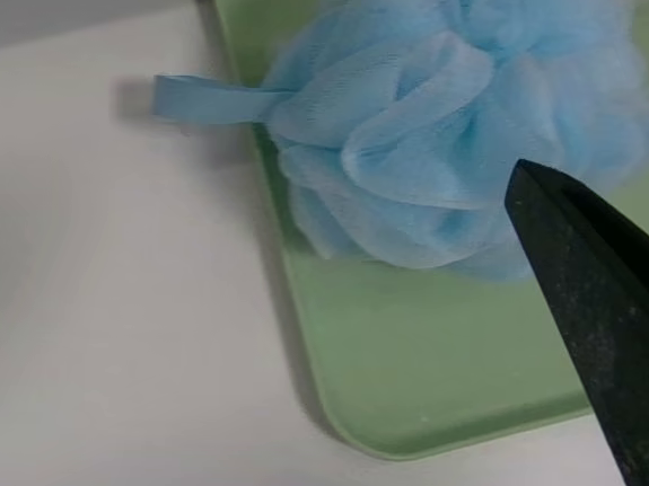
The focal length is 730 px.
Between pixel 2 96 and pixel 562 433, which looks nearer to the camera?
pixel 2 96

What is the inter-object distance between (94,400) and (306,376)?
93 mm

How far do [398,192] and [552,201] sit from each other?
133mm

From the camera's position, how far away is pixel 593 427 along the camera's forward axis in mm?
349

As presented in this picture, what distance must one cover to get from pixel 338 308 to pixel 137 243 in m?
0.09

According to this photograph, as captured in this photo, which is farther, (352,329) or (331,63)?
(352,329)

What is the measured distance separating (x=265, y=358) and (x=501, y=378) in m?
0.10

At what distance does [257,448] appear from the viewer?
319 millimetres

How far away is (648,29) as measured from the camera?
0.38m

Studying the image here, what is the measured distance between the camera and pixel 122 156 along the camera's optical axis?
1.069 feet

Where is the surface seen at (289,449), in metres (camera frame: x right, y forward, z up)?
(-0.016, 0.322, -0.089)

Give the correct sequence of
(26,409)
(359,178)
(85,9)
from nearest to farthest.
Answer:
(359,178), (26,409), (85,9)

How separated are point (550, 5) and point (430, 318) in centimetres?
14.2

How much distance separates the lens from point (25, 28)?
325mm

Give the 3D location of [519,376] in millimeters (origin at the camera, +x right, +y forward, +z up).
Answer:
(83, 345, -58)

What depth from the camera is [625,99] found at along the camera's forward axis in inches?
10.21

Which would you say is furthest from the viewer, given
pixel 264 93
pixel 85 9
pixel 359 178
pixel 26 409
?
pixel 85 9

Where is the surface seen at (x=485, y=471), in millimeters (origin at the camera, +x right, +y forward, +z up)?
(67, 337, -98)

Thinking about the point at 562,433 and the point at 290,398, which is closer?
the point at 290,398

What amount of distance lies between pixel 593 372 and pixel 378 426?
0.23m

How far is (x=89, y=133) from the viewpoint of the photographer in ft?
1.06

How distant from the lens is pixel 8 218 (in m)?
0.31

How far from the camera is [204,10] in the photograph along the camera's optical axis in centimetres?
34.4
